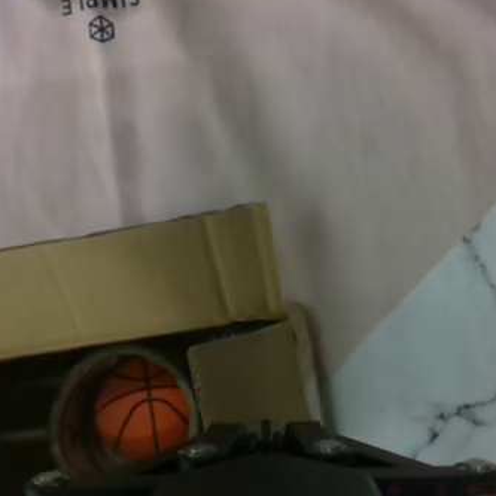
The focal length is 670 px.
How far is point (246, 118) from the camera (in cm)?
43.8
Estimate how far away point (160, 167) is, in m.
0.44
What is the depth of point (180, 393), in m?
0.37
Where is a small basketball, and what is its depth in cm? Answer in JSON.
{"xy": [142, 410], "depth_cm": 37.0}
